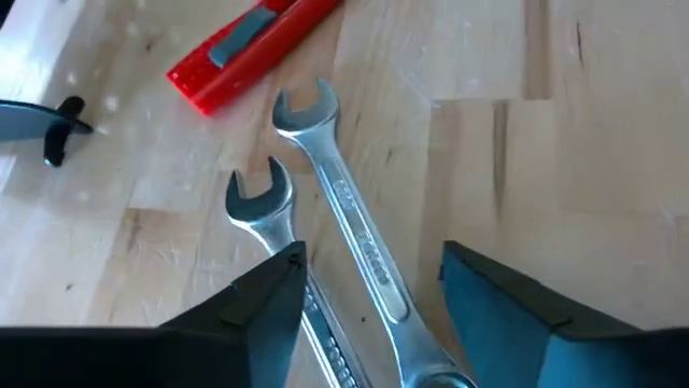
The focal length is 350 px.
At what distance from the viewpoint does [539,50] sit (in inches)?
5.26

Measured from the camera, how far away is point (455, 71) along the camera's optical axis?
0.456 feet

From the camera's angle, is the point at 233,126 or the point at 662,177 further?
the point at 233,126

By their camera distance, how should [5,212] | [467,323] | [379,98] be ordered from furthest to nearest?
[5,212] → [379,98] → [467,323]

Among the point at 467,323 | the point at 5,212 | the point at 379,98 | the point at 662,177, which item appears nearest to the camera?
the point at 467,323

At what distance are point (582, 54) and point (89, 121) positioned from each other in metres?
0.229

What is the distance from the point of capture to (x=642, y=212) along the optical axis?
0.350 ft

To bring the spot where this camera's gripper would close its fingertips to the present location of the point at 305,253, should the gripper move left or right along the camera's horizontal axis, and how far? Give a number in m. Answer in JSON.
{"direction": "left", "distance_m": 0.022}

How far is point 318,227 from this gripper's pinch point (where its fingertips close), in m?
0.030

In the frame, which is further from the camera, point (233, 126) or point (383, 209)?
point (233, 126)

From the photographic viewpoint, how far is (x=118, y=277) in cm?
14.3

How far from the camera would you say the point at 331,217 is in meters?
0.130

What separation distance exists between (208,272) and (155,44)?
13.5 centimetres

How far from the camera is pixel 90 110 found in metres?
0.183

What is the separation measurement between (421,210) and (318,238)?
0.127 feet

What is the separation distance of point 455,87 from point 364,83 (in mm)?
37

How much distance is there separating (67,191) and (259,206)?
106 millimetres

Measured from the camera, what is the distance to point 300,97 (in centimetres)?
15.3

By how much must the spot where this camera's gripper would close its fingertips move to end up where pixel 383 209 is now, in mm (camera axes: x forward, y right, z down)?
(17, 3, -14)

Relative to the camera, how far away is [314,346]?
0.115 meters

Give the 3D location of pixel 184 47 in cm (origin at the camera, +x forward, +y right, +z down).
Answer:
(18.3, -8.6, -7.9)

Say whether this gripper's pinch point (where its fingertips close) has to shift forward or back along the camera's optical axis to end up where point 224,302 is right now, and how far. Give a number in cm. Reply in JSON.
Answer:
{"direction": "back", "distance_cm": 4.4}

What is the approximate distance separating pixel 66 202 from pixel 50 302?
0.153 feet

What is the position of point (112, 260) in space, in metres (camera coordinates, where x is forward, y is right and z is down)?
(0.147, -0.100, 0.027)

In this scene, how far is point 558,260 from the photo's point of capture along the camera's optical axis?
10.8 centimetres

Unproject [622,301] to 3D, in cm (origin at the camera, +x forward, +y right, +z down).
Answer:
(10.0, 8.0, 3.0)
